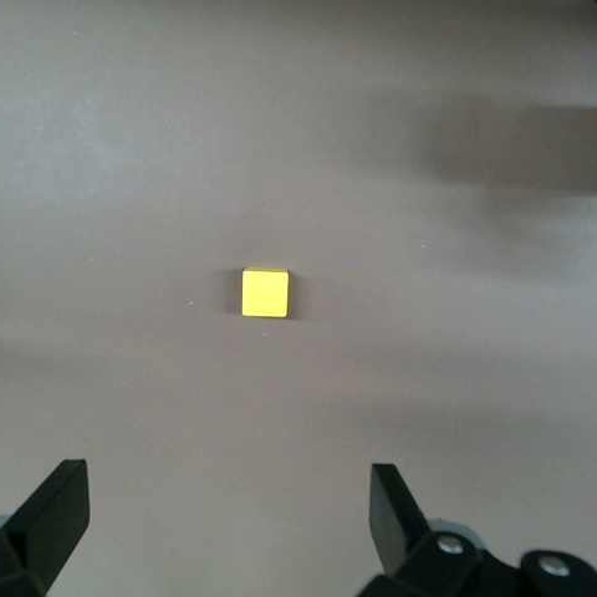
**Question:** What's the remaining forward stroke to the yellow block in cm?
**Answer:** 37.9 centimetres

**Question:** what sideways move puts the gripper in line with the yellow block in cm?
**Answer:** right 1.3 centimetres

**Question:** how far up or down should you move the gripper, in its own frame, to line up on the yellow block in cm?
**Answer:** up 3.3 centimetres

